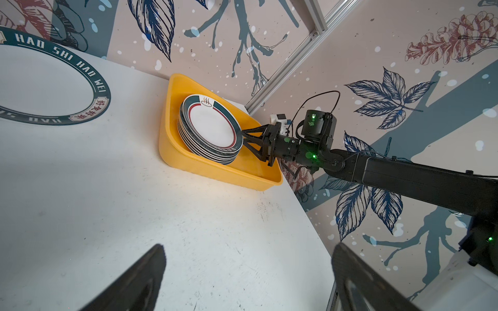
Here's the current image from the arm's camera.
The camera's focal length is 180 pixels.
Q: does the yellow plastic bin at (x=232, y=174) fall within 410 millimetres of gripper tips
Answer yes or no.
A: yes
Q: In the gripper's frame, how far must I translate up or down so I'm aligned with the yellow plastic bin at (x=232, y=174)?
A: down 132 millimetres
